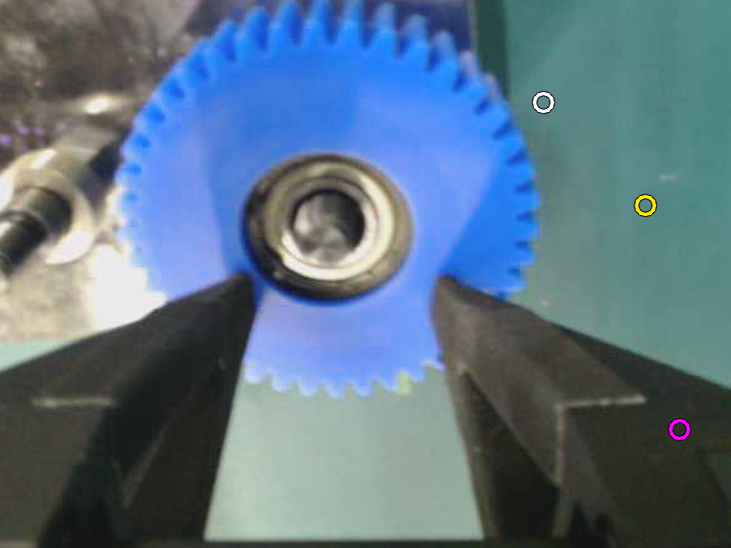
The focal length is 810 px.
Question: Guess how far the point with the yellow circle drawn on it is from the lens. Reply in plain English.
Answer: 0.237 meters or so.

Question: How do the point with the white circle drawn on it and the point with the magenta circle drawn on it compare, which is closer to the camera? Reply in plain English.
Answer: The closer one is the point with the magenta circle drawn on it.

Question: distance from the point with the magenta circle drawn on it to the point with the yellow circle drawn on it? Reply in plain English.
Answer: I'd say 0.164 meters.

